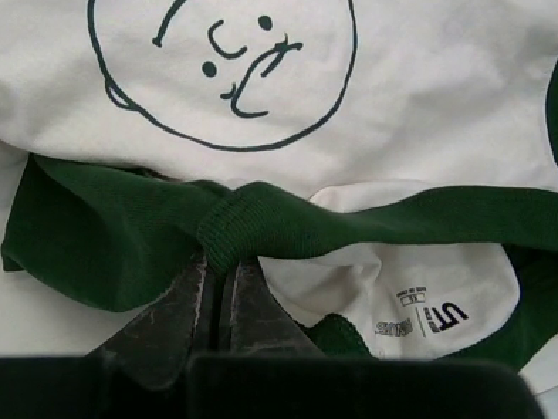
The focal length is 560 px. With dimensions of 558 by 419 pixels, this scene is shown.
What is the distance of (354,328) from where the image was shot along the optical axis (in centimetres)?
21.9

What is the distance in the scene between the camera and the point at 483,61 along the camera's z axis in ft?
0.761

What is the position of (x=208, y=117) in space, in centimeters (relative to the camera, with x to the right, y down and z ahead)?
(-2.6, -3.3, 20.0)

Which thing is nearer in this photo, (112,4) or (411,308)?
(112,4)

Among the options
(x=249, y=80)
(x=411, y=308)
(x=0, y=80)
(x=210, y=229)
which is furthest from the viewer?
(x=411, y=308)

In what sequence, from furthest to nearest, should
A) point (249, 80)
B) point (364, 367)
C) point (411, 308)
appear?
point (411, 308)
point (249, 80)
point (364, 367)

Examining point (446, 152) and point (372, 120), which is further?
point (446, 152)

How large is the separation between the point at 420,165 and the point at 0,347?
189 mm

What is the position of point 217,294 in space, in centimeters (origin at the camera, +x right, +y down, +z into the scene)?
(-1.2, 1.7, 11.0)

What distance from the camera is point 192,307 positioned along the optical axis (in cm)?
10.1

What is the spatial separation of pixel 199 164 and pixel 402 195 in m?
0.084

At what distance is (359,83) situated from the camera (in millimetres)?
212

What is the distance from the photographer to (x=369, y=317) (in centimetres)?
23.3

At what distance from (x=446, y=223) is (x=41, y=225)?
160mm

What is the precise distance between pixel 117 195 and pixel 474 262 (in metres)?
0.151

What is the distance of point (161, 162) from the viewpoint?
197mm

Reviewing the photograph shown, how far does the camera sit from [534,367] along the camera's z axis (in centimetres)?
25.8

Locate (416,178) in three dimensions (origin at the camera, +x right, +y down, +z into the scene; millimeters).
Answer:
(57, -13, 234)

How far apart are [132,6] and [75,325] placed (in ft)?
0.427

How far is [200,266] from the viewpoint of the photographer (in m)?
0.127

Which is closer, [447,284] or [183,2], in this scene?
[183,2]

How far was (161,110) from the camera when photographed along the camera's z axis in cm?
19.6

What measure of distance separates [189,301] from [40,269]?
131mm
